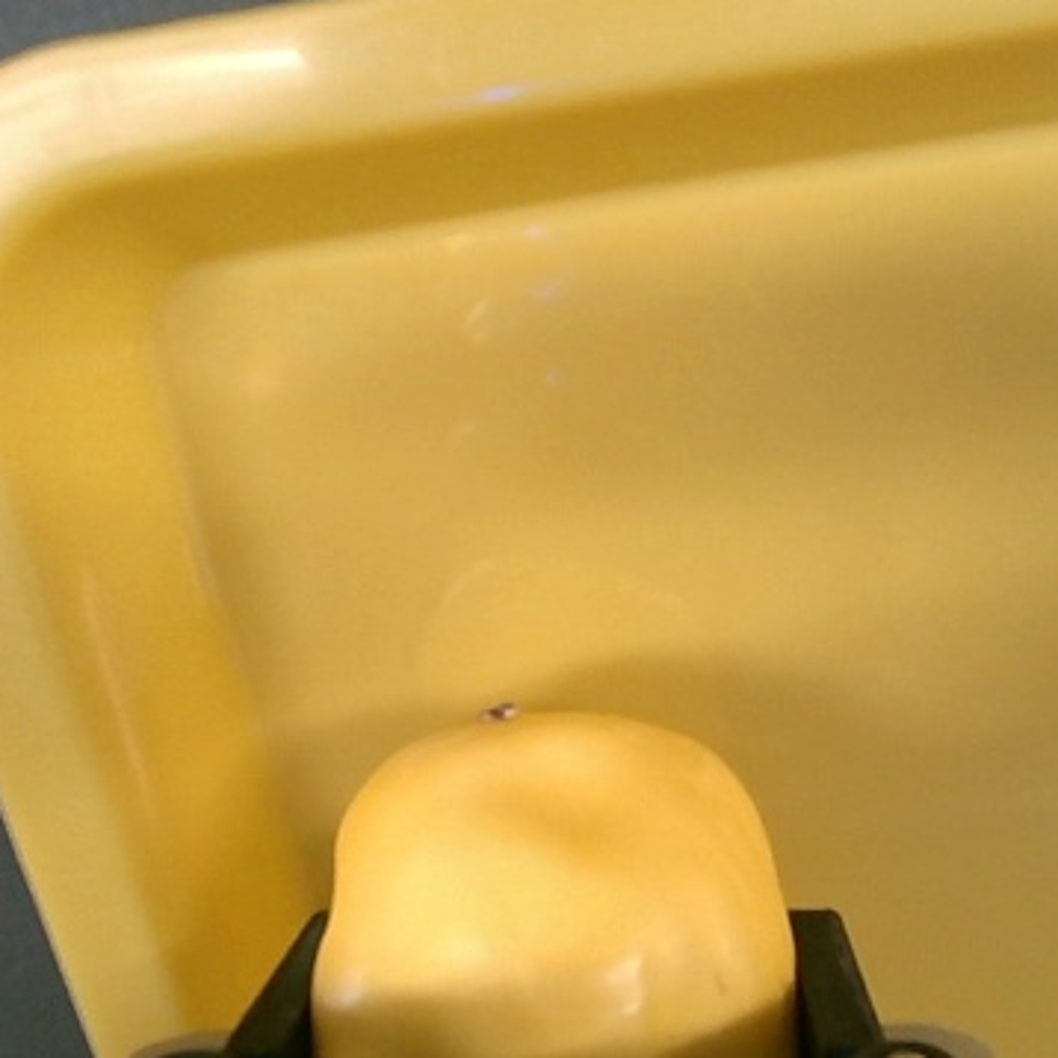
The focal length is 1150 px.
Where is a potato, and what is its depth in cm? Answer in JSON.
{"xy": [545, 956], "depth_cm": 12.9}
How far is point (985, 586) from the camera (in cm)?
17.2
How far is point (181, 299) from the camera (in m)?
0.15
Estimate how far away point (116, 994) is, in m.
0.15
